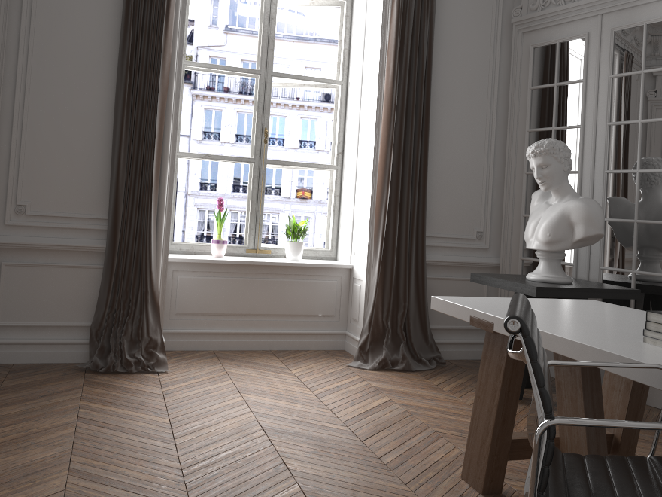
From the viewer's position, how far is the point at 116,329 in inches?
174

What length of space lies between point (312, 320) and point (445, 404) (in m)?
1.57

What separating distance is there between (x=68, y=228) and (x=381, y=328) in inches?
91.2

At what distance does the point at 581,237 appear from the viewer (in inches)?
159

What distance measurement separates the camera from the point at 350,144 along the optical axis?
551 centimetres

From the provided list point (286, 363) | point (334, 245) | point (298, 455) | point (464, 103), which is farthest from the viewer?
point (334, 245)

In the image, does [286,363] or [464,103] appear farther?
[464,103]

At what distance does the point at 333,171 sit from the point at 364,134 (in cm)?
66

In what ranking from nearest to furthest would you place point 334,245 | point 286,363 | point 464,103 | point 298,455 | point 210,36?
point 298,455 → point 286,363 → point 464,103 → point 334,245 → point 210,36

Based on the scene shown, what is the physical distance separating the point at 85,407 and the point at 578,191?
3.52 m

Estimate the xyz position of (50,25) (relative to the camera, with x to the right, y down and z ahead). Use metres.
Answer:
(-1.86, -1.47, 4.29)

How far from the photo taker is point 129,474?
2.77m

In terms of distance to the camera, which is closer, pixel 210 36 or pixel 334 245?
pixel 334 245

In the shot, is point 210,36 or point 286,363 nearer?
point 286,363

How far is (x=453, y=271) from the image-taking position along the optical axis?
534 centimetres

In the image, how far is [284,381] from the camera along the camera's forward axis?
437cm

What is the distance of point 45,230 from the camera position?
4389 millimetres

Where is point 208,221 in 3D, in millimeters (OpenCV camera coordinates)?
(-1514, -343, 8238)

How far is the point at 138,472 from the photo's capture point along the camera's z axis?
280 cm

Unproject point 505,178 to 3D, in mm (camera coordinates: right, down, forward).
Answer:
(1400, -560, 5317)

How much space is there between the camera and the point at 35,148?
4.33 meters

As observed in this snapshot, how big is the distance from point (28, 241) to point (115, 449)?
1.89 metres

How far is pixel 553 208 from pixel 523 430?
139cm
